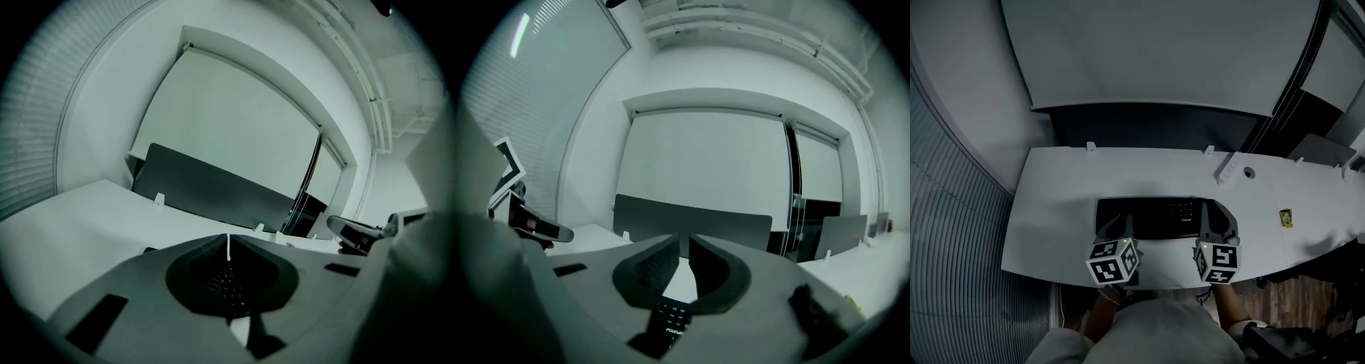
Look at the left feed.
Prompt: In this picture, how far from the camera is the spot at (186, 101) (centimeters)?
Response: 50.5

Prompt: In this picture, how far from the camera is the spot at (320, 147) (centimeters)?
Response: 84.7

Prompt: In this picture, how far from the camera is the spot at (238, 220) (centimeters)?
Response: 52.3

Prompt: In this picture, how far from the camera is the spot at (165, 142) (centimeters)?
Response: 53.2

Prompt: In this picture, how far from the camera is the spot at (166, 95) (centimeters)?
Response: 47.1

Prompt: In this picture, how far from the camera is the spot at (219, 171) (centimeters)?
Response: 44.6

Prompt: So how far is the spot at (166, 95) from the spot at (252, 122) (centimeters)?
Response: 53.8

Prompt: What's the depth of the spot at (252, 122) in this frame (centimeters)?
Response: 61.2

